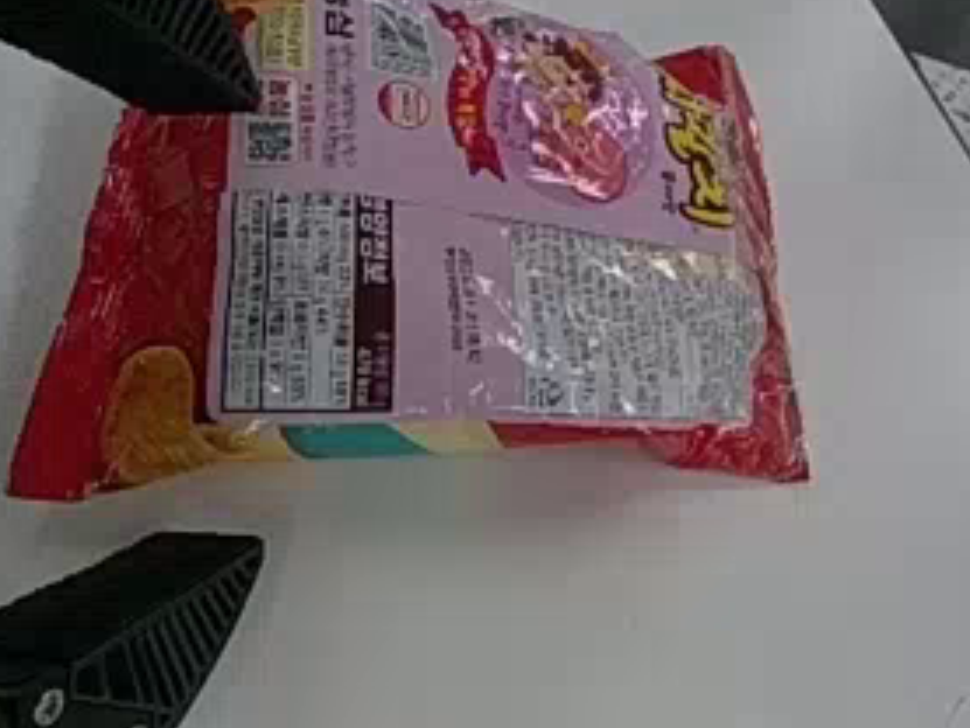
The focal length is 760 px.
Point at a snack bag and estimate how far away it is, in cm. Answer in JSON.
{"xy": [320, 313], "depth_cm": 18.5}
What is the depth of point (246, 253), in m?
0.185
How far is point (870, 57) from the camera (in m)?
0.512
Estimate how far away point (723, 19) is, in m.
0.452
